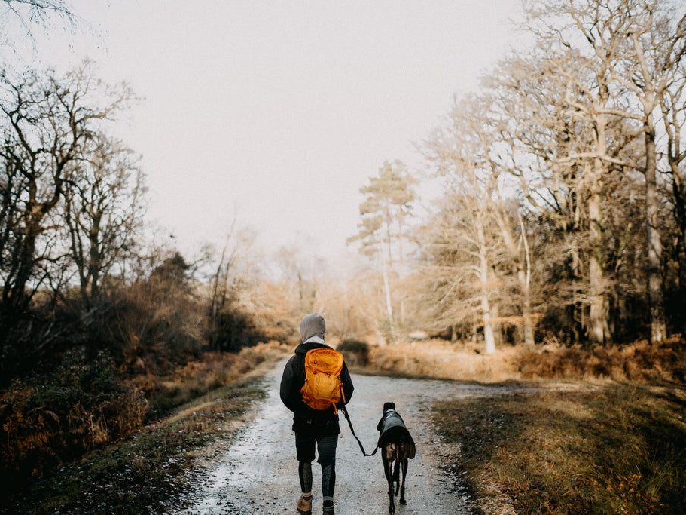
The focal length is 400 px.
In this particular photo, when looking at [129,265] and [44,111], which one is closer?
[44,111]

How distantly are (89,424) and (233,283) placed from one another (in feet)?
87.0

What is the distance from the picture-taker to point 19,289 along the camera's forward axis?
979 centimetres

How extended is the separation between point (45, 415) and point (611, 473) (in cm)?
981

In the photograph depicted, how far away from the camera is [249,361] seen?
26862mm

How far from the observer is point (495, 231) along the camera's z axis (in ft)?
69.1

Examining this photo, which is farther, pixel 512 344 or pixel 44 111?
pixel 512 344

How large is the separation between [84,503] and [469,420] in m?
6.67

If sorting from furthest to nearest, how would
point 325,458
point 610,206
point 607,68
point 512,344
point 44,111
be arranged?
point 512,344
point 610,206
point 607,68
point 44,111
point 325,458

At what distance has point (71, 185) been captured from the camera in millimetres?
15505

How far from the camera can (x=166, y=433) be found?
302 inches

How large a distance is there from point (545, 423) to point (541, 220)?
16348 mm

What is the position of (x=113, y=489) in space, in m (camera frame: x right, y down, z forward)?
(-2.87, 2.90, 4.89)

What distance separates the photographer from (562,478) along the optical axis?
500 centimetres

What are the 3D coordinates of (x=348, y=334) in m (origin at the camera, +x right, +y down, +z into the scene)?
(0.45, 7.19, 37.45)

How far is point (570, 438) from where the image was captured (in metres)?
6.22

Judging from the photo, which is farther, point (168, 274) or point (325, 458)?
point (168, 274)

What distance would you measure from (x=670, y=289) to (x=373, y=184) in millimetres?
22299

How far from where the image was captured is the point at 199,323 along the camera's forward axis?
2660cm

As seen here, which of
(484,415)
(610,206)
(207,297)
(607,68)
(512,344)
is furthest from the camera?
(207,297)

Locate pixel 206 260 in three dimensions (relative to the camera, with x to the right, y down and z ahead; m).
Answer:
(-11.46, 0.26, 33.13)

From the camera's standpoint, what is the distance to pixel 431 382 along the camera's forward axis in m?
16.0

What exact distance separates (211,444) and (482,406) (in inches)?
236
